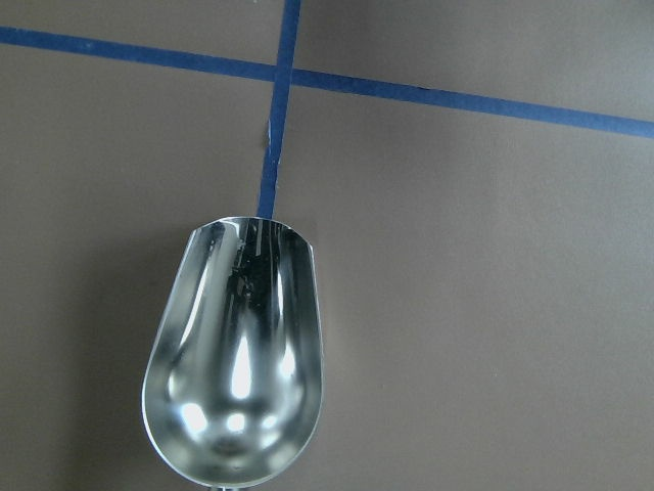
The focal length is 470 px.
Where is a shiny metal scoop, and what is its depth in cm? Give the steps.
Location: (232, 386)
Opposite edges: (157, 336), (321, 369)
Apparent size = √((321 - 157)² + (369 - 336)²) = 167 px
True size ≈ 9.5 cm
Depth = focal length × true size / apparent size = 470 × 9.5 / 167 = 26.7 cm
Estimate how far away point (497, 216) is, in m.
0.304
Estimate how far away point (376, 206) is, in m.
0.300
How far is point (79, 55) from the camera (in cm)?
28.6
